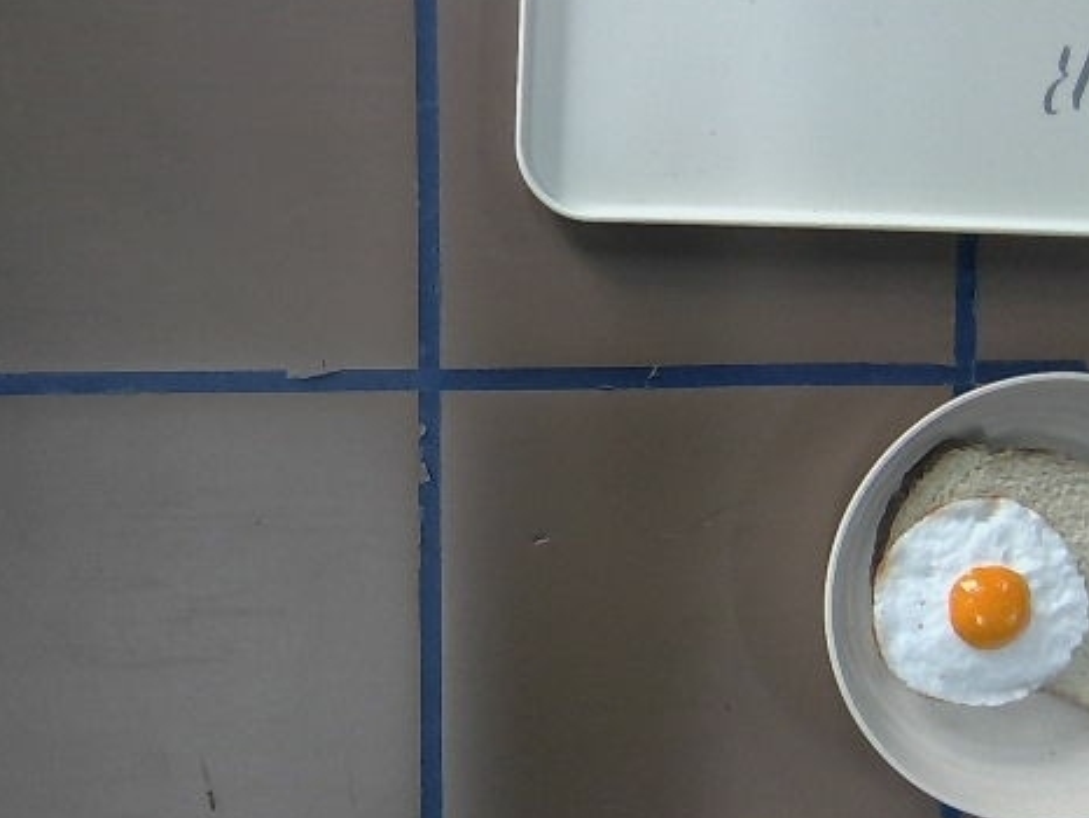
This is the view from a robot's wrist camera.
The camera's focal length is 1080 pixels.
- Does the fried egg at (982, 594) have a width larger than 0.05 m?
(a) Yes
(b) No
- a
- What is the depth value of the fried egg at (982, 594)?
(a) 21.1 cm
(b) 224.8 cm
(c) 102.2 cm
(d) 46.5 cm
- d
